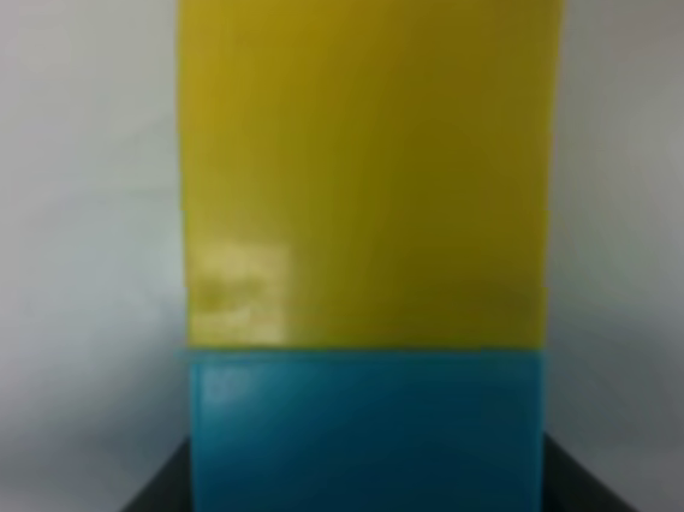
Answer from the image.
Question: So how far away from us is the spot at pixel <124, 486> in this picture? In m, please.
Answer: 0.107 m

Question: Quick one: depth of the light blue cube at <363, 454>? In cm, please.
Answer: 9.3 cm

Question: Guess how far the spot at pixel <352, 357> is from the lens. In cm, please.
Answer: 9.2 cm

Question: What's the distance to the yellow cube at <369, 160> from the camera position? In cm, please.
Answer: 9.0 cm

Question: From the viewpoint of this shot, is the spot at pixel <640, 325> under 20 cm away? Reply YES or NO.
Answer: YES

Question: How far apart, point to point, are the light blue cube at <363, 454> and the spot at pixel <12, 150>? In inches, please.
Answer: 3.0 in

